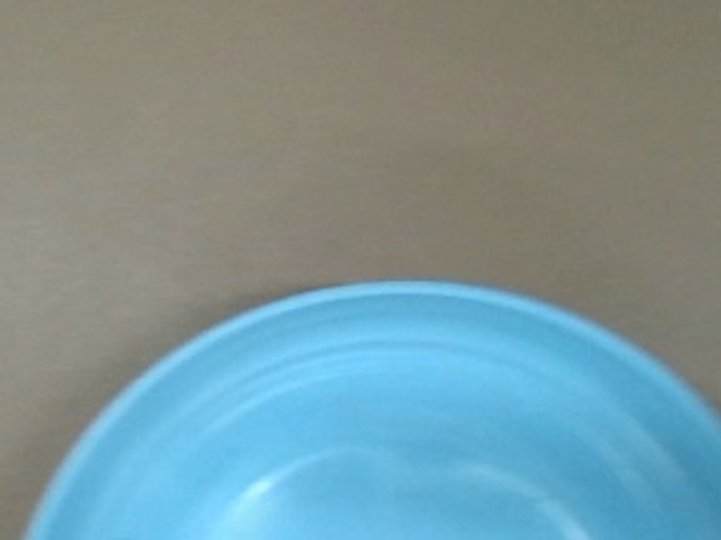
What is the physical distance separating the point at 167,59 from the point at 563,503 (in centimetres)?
15.9

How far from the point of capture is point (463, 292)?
241mm

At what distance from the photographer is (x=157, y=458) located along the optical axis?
245 mm

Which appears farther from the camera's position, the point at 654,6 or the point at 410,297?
the point at 654,6

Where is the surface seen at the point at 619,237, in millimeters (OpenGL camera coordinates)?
(68, 8, -270)

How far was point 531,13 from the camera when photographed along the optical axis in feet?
0.904

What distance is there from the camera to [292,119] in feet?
0.885

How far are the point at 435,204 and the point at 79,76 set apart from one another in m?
0.103

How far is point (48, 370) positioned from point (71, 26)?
94 millimetres

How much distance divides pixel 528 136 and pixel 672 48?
4.3cm

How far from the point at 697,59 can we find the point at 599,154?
0.035m

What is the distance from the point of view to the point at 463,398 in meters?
0.254

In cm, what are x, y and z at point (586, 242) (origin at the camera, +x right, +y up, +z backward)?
(5.9, 0.6, -27.0)

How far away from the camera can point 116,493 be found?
24.3 centimetres

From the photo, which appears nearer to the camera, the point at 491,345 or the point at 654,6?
the point at 491,345

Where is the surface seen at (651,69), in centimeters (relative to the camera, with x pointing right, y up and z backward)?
(7.5, 5.1, -27.5)

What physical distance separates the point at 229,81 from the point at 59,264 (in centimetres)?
6.8

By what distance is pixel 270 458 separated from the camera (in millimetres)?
252

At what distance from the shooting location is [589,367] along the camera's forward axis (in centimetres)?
24.7

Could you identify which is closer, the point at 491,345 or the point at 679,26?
the point at 491,345

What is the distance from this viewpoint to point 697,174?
0.273m
